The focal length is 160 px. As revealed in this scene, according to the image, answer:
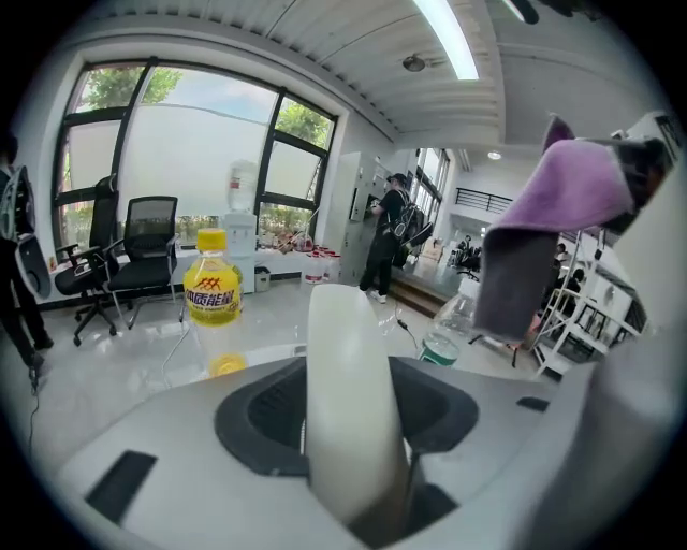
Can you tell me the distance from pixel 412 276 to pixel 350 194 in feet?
6.269

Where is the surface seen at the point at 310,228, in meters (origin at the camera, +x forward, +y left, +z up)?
(2.589, 0.572, 0.817)

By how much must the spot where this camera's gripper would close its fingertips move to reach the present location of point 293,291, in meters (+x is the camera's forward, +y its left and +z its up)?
(1.885, 0.665, -0.132)

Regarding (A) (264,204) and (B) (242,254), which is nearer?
(B) (242,254)

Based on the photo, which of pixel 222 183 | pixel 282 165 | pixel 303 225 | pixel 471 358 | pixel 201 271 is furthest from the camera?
pixel 303 225

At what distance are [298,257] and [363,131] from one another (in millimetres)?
2362

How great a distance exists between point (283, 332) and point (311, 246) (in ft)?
4.961

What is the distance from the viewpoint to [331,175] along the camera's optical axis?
222.1cm

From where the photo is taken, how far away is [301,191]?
7.531 feet

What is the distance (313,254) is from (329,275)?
14.49 inches

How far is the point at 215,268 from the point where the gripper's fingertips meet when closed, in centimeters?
14.8

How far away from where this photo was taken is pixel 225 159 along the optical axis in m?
1.421

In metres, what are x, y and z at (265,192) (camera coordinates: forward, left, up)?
(1.883, 1.061, 1.131)

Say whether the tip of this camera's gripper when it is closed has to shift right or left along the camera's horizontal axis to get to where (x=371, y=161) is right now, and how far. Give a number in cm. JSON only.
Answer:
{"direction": "right", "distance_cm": 37.0}

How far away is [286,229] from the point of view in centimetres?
234.8

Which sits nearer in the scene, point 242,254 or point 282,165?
point 242,254

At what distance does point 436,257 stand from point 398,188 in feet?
15.510

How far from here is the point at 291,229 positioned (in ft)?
7.912

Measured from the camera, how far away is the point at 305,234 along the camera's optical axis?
7.563 feet

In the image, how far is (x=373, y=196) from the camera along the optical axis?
7.317ft

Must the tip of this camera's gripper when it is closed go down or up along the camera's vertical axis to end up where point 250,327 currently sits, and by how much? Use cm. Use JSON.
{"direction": "down", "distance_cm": 37.7}

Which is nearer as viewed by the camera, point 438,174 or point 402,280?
point 402,280

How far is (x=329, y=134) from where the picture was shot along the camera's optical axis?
2096mm

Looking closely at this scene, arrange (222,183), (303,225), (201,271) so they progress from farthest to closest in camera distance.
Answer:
(303,225) → (222,183) → (201,271)

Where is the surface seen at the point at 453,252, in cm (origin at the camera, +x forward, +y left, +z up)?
(554.1, -422.0, 94.3)

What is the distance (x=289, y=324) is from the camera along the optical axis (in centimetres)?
140.2

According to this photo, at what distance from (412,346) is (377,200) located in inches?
81.59
